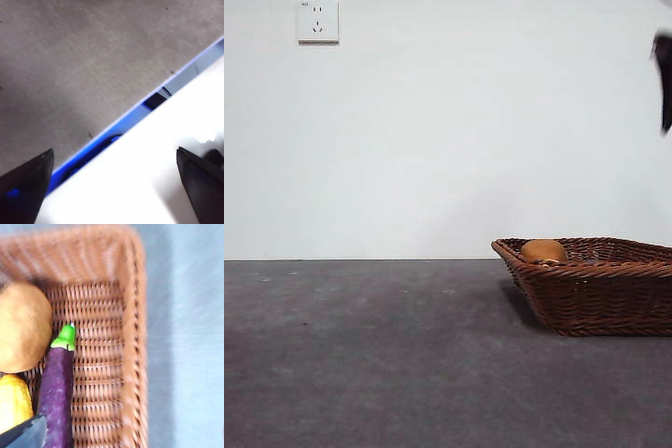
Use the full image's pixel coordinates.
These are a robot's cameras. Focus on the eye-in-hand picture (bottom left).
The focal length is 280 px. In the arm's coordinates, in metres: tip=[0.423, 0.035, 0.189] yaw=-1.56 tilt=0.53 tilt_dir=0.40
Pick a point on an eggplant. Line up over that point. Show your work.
Eggplant: at (58, 411)
Going straight down, the gripper lands at: (172, 410)
Error right in the picture ≈ -0.102 m
Error up in the picture ≈ -0.002 m
Picture right, in the arm's axes = (cos(yaw), sin(yaw)) = (cos(-1.56), sin(-1.56)) = (0.011, -1.000)
Picture up, in the arm's axes = (-sin(yaw), cos(yaw)) = (1.000, 0.011)
Move = error right × picture right + error up × picture up = -0.102 × (0.011, -1.000) + (-0.002) × (1.000, 0.011) = (-0.003, 0.102) m
Target = tip + move = (0.423, 0.035) + (-0.003, 0.102) = (0.420, 0.137) m
Length of the move = √((-0.003)² + 0.102²) = 0.102 m
Already lined up (within 0.02 m)? 0.102 ≥ 0.02, so no
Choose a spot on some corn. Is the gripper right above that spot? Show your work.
Corn: at (9, 406)
Going straight down, the gripper lands at: (172, 410)
Error right in the picture ≈ -0.152 m
Error up in the picture ≈ 0.002 m
Picture right, in the arm's axes = (cos(yaw), sin(yaw)) = (cos(-1.56), sin(-1.56)) = (0.011, -1.000)
Picture up, in the arm's axes = (-sin(yaw), cos(yaw)) = (1.000, 0.011)
Move = error right × picture right + error up × picture up = -0.152 × (0.011, -1.000) + 0.002 × (1.000, 0.011) = (0.000, 0.152) m
Target = tip + move = (0.423, 0.035) + (0.000, 0.152) = (0.423, 0.187) m
Length of the move = √(0.000² + 0.152²) = 0.152 m
Lined up (within 0.02 m)? 0.152 ≥ 0.02, so no
